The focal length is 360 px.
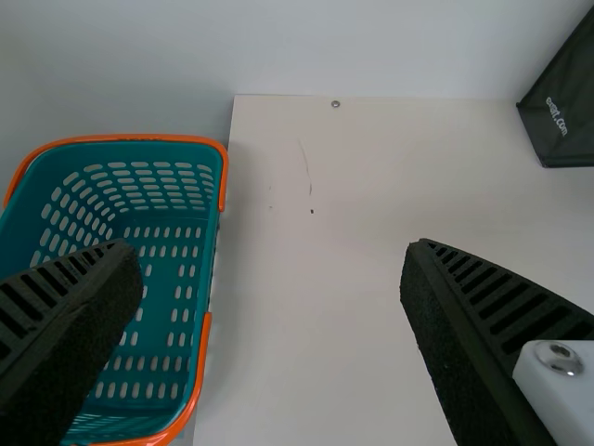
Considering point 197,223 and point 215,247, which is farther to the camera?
point 197,223

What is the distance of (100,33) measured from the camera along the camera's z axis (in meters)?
0.524

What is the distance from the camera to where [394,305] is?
455 millimetres

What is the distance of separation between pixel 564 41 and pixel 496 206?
0.855ft

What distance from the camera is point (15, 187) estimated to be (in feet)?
1.520

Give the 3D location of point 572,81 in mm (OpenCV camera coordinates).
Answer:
(383, -189, 499)

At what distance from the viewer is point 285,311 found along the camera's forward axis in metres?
0.450

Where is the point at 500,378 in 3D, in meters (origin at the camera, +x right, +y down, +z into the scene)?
(0.038, 0.030, 0.067)

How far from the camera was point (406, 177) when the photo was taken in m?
0.545

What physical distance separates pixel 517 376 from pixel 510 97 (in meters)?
0.678

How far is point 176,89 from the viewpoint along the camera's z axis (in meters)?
0.612

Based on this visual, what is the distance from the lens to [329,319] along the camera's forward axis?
0.446m

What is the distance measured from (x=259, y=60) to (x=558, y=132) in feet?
1.499

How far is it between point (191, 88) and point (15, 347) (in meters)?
0.605

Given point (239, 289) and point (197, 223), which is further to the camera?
point (197, 223)

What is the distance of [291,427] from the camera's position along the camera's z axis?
391mm

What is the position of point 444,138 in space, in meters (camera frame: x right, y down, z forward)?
(0.236, -0.126, 0.579)

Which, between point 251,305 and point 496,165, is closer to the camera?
point 251,305

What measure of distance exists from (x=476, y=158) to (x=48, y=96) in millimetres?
715

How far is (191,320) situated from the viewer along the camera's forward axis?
578 mm

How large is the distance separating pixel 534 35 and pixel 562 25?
34 millimetres
